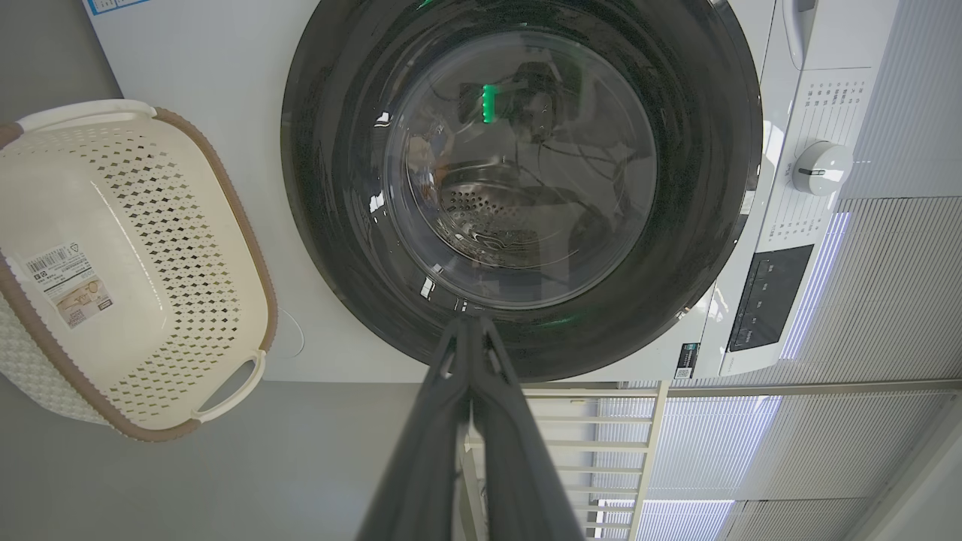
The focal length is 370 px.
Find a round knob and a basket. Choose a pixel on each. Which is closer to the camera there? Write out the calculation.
Round knob: pixel (823, 166), depth ~ 33.8 cm
Basket: pixel (138, 306), depth ~ 41.0 cm
Depths: 33.8 < 41.0
Closer: round knob
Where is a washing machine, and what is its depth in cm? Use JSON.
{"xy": [502, 158], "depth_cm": 39.6}
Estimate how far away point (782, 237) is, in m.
0.386
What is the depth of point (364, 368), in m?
0.531
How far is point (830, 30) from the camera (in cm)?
29.0
